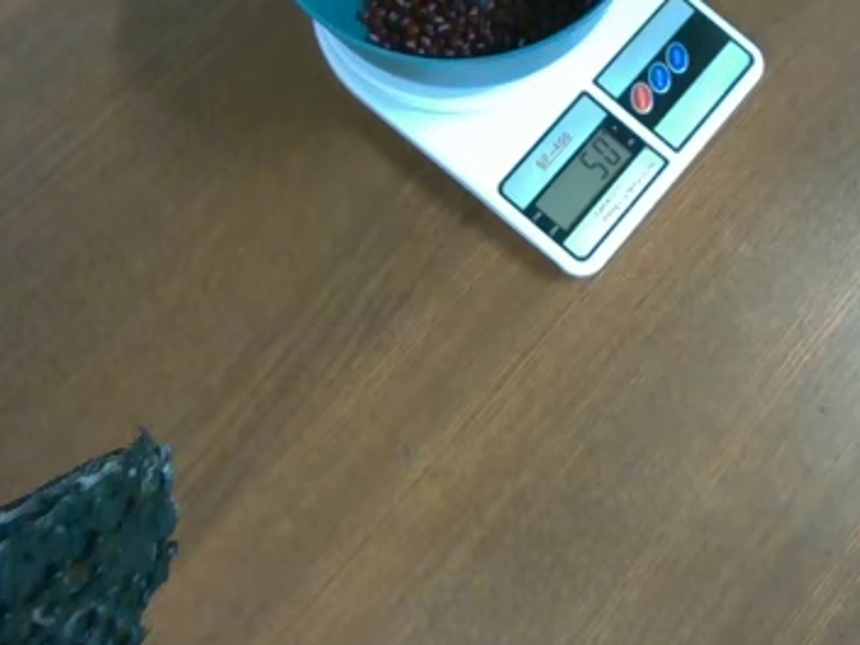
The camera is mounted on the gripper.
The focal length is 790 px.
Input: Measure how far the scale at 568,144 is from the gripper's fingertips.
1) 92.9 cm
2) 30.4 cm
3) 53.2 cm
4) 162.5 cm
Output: 2
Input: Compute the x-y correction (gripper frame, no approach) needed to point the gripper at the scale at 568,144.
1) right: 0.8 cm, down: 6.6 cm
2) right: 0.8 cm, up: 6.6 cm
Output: 1
